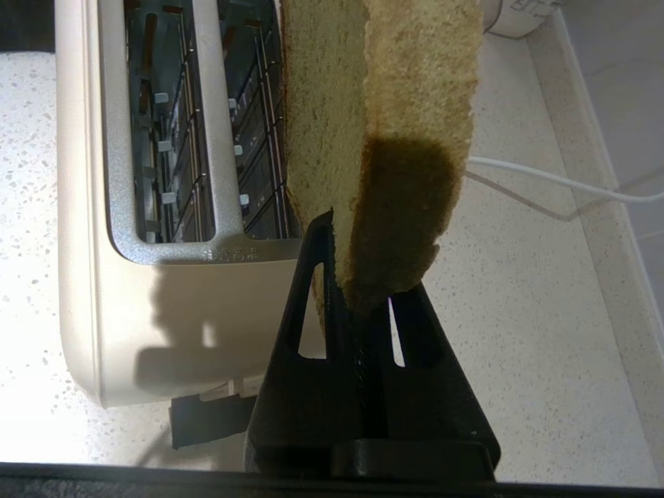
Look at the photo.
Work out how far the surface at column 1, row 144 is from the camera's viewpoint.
Depth: 0.280 m.
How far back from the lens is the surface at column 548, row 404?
The camera is 0.434 m from the surface at column 548, row 404.
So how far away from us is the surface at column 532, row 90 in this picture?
0.569 m, roughly.
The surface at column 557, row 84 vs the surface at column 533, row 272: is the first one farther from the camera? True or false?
true
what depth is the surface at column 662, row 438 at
Somewhere near 0.474 m.
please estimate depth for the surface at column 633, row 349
0.493 m.
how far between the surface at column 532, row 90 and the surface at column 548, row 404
Straight line: 0.373 m.
